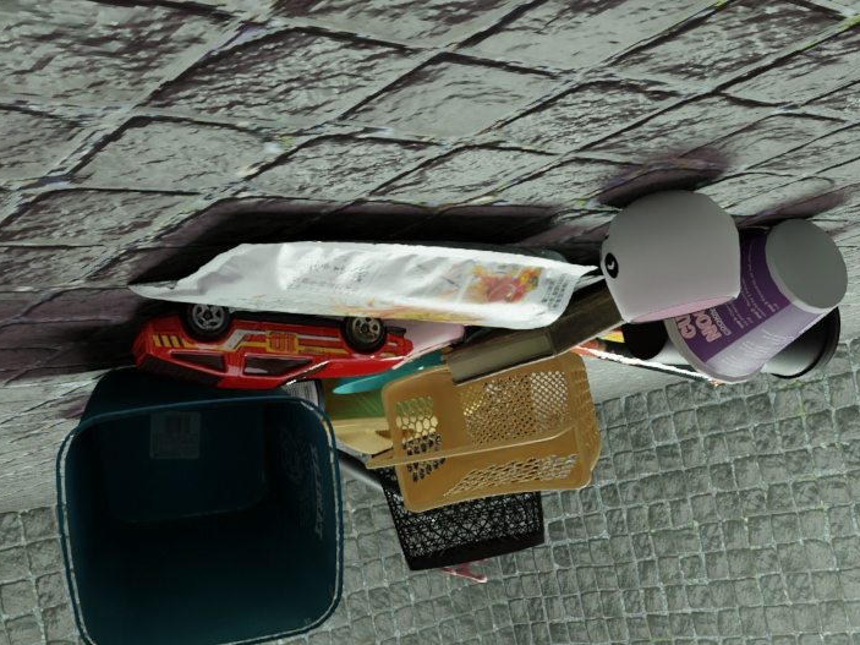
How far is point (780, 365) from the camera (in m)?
1.034
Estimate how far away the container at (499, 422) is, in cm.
100.9
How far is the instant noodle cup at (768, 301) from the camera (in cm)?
96.7
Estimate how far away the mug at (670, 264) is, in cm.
75.2
